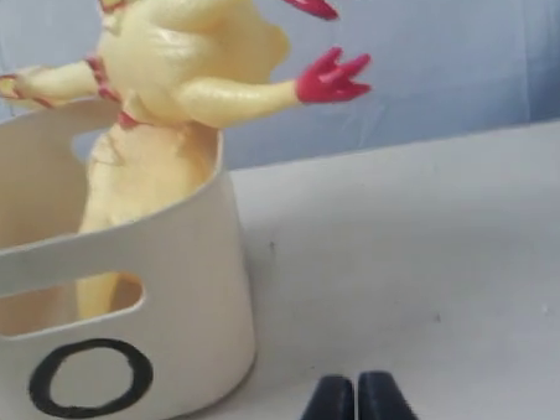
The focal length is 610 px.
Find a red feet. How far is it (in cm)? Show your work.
Pixel: (325, 82)
Endpoints: (332, 49), (334, 102)
Apparent size = √((334 - 332)² + (102 - 49)²) = 53 px
True size ≈ 2.5 cm
Depth = focal length × true size / apparent size = 610 × 2.5 / 53 = 28.8 cm
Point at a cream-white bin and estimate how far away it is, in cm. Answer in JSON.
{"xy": [187, 337], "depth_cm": 35.3}
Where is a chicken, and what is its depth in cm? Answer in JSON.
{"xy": [187, 55], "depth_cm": 37.0}
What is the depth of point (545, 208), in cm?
54.4
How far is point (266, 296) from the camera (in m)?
0.484
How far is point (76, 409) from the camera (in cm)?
35.9
